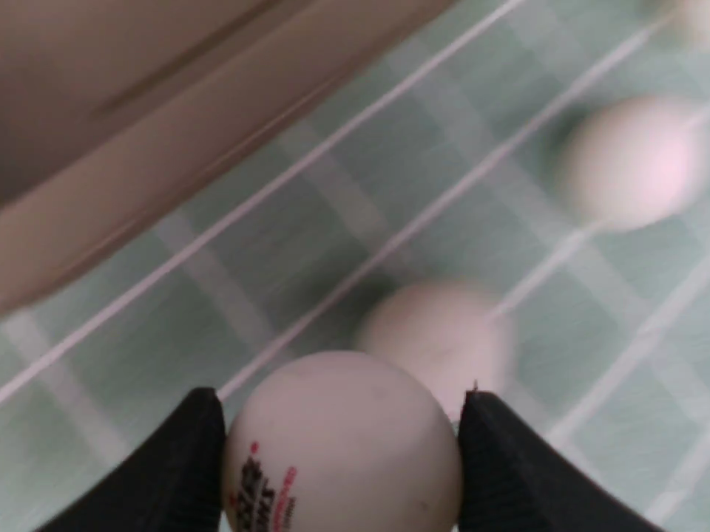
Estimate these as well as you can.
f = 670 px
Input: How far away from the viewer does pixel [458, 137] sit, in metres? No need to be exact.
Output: 0.21 metres
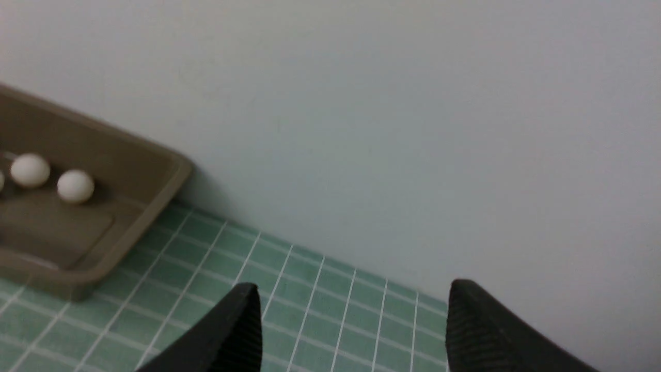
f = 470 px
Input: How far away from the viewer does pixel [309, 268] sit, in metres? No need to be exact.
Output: 0.57 metres
